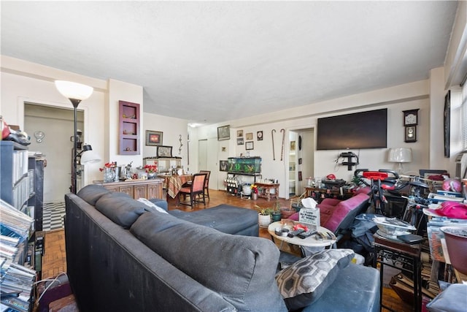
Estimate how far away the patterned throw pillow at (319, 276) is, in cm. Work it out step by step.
Edges: (281, 294), (354, 253)
True span ≈ 37.8 cm
Span in the image = √((354 − 281)² + (294 − 253)²) = 84 px
Focal length ≈ 190 px
Distance = focal length × true span / span in the image = 190 × 37.8 / 84 = 85.5 cm
